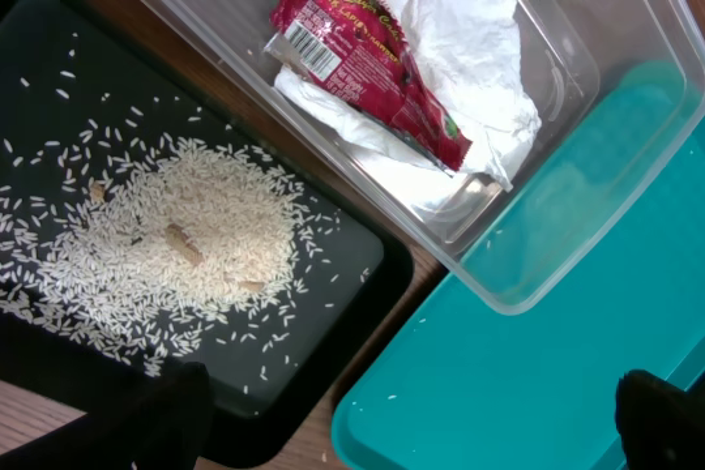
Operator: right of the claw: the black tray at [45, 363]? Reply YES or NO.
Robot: NO
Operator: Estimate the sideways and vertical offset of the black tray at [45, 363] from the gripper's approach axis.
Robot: 22.6 centimeters to the left, 11.0 centimeters down
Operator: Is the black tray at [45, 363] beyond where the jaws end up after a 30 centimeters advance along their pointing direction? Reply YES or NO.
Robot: NO
